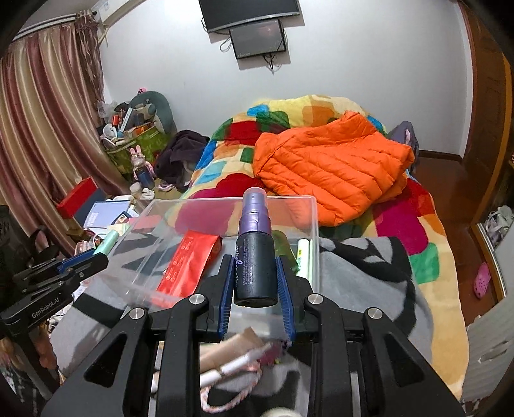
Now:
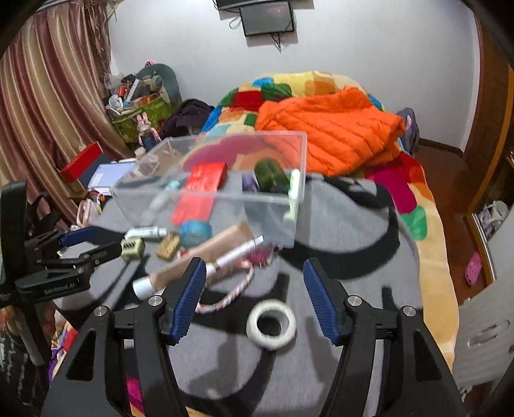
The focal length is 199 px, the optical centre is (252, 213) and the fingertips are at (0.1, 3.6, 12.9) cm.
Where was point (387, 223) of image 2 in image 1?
[404, 296]
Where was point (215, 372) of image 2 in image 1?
out of view
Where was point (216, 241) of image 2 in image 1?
[220, 349]
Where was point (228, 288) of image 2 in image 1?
[236, 388]
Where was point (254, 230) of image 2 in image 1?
[259, 329]
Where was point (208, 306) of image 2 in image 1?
[217, 407]
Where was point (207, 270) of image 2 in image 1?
[213, 377]
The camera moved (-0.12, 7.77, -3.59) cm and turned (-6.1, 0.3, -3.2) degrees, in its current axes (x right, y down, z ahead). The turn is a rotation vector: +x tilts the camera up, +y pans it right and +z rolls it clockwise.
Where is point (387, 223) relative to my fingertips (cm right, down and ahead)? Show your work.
Match in image 1: (404, 296)
Lens distortion: too large to triangulate
Depth by eye ~ 21.5 cm
Right of the camera ~ 17.6 cm
Down from the camera ~ 1.3 cm
Offset = (right, down, depth) - fingertips = (17.6, 1.3, 21.5) - (0.1, 3.6, 12.9) = (17.5, -2.3, 8.6) cm
Between the fingers? no
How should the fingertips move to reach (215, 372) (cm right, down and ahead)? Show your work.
Match in image 1: out of view, so can't triangulate
Depth by eye ~ 12.5 cm
Right of the camera ~ -3.2 cm
Down from the camera ~ 13.5 cm
Offset = (right, down, depth) - fingertips = (-3.2, 13.5, 12.5) - (0.1, 3.6, 12.9) = (-3.3, 9.9, -0.4) cm
Between the fingers? no
